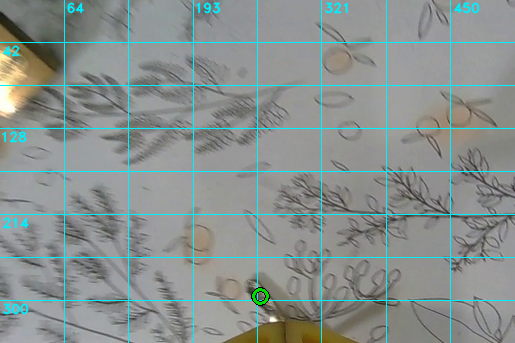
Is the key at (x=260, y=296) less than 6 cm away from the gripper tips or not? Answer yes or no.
yes

